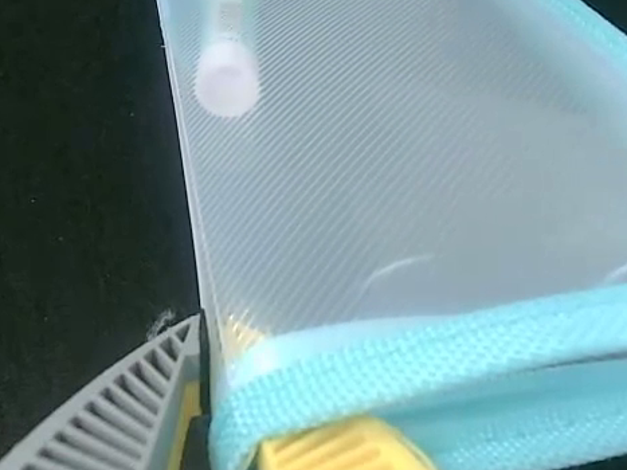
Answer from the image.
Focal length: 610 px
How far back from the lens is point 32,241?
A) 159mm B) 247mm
B
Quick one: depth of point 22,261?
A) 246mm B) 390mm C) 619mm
A
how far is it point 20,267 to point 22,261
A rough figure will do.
3mm
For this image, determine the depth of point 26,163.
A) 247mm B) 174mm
A
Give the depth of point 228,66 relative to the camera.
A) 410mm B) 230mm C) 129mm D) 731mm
B
